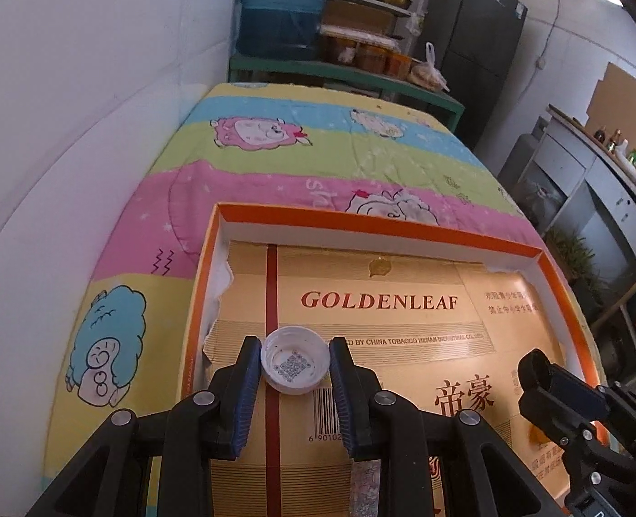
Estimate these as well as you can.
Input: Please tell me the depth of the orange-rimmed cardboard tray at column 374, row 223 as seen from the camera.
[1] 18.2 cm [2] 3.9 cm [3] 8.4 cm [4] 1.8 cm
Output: [1]
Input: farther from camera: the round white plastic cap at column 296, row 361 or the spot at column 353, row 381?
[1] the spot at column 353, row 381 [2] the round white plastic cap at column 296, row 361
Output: [2]
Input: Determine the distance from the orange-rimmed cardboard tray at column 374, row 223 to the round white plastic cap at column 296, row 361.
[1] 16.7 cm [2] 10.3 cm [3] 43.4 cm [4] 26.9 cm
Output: [2]
